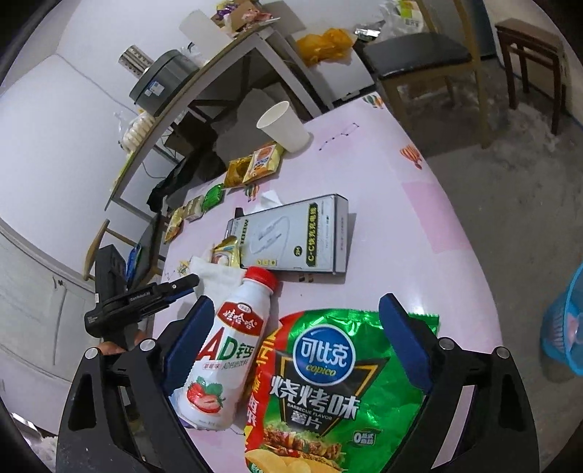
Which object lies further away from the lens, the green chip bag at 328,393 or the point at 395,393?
The green chip bag at 328,393

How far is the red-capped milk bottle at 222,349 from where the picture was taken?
Around 189 millimetres

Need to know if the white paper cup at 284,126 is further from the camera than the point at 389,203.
Yes

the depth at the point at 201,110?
Around 1631 millimetres

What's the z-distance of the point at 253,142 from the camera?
Around 1149 millimetres

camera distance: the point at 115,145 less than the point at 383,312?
No

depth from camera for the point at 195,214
Around 498 millimetres

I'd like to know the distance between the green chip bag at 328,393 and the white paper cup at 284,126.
Around 372 millimetres

